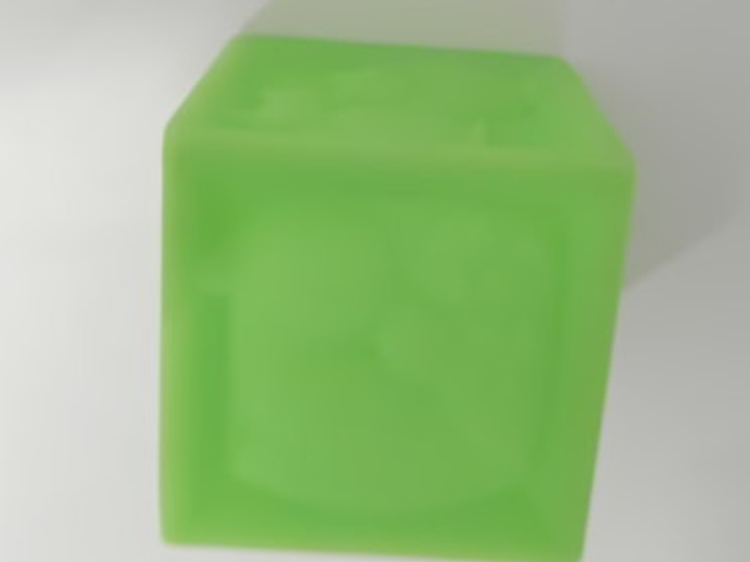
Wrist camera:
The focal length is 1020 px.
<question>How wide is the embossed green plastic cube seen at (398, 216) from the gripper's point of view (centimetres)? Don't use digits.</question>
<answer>five centimetres</answer>
